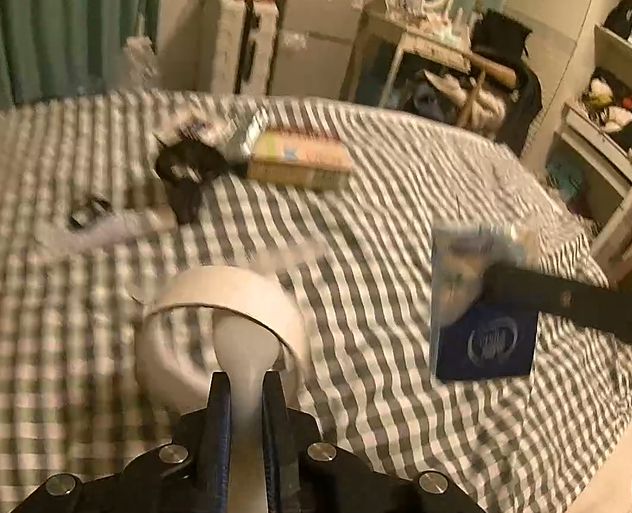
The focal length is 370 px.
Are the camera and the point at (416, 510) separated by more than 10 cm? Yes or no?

no

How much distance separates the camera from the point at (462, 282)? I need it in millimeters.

roughly 154 mm

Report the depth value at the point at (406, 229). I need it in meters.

roughly 0.381 m

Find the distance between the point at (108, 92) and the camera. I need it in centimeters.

roughly 123.4 cm

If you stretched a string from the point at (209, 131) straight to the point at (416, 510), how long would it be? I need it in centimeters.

roughly 37.7 cm

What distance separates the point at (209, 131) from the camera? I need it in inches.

roughly 14.2 in

